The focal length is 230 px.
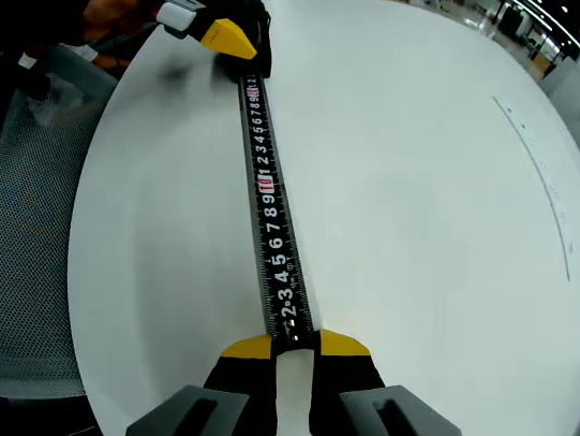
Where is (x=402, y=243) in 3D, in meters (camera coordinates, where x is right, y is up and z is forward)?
(0.077, -0.017, 0.141)

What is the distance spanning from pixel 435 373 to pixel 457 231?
110 millimetres

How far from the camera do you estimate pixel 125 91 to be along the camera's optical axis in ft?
0.67

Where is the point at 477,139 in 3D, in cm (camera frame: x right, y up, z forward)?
(20.2, 8.6, 17.2)

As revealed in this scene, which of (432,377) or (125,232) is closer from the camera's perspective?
(432,377)

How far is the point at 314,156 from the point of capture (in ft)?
0.53

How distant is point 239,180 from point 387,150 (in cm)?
11.7

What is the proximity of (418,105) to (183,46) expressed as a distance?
312mm

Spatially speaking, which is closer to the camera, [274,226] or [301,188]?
[274,226]

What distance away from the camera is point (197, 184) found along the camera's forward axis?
0.16 metres

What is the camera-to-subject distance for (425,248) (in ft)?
0.46

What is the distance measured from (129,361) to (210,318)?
0.287 feet

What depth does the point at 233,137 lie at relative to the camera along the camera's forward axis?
0.554 ft

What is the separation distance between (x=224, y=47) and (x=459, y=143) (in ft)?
0.76

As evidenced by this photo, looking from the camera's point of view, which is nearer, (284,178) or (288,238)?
(288,238)

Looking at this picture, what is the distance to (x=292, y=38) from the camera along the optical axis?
22.0 centimetres

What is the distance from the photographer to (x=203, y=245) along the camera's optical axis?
0.469 ft

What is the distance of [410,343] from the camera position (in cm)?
12.0

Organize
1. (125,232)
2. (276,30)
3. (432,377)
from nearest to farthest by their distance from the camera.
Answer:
(432,377), (125,232), (276,30)

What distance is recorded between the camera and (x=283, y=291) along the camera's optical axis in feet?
0.37

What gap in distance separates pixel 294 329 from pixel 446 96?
28.3 cm

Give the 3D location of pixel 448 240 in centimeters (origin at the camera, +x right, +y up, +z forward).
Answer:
(11.9, -1.7, 14.1)

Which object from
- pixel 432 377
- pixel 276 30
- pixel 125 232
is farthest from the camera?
pixel 276 30
